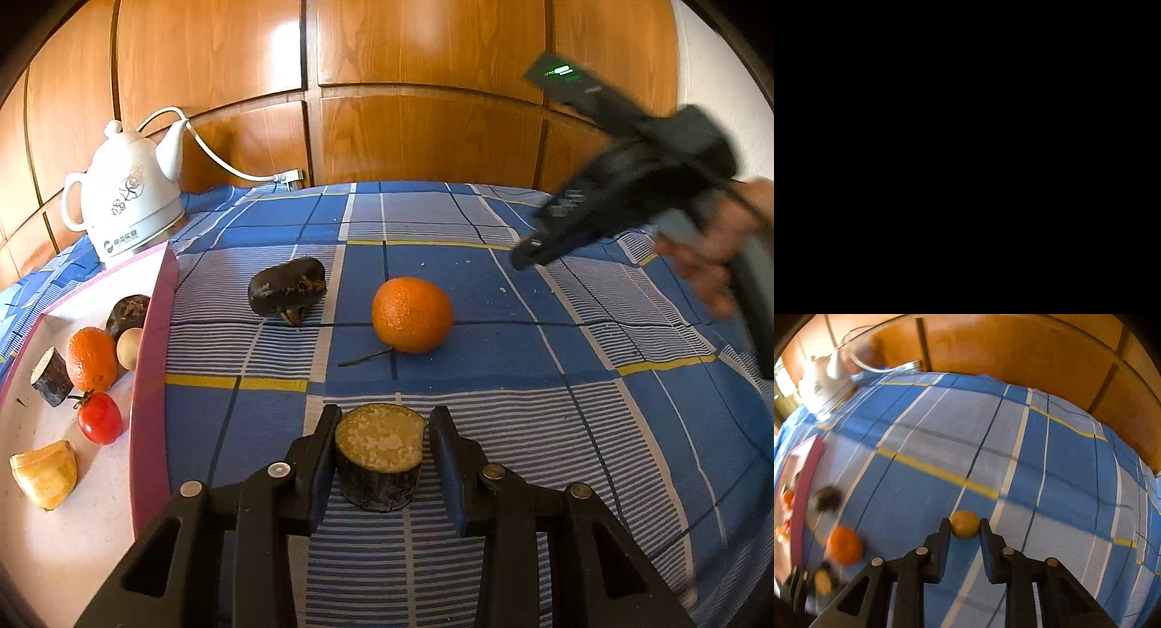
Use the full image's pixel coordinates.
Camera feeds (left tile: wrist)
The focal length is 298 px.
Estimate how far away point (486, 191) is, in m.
0.38
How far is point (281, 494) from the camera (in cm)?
6.6
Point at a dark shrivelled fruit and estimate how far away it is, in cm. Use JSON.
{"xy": [287, 290], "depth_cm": 14.8}
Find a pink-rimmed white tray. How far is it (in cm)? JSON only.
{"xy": [151, 338], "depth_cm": 12.3}
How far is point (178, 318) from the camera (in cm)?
17.4
